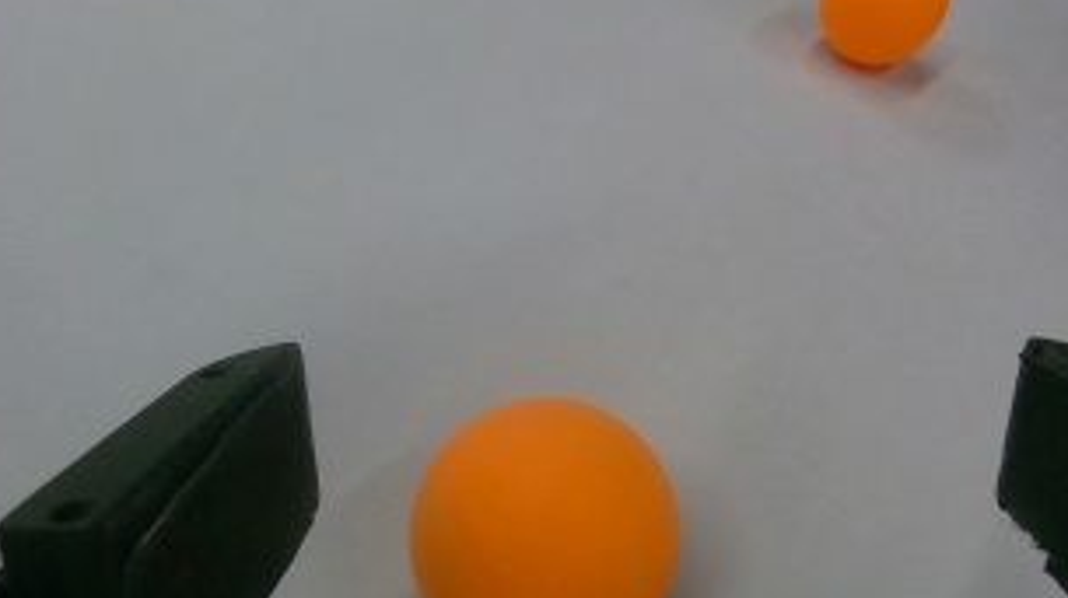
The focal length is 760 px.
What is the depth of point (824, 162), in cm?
21.9
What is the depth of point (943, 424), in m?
0.161
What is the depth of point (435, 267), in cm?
17.9
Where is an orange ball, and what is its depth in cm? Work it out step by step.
Pixel: (541, 512)
Edges: (411, 538), (677, 538)
Size in pixels = 677 - 411 = 266 px
True size ~ 3.8 cm
Distance = focal length * true size / size in pixels = 760 * 3.8 / 266 = 10.9 cm
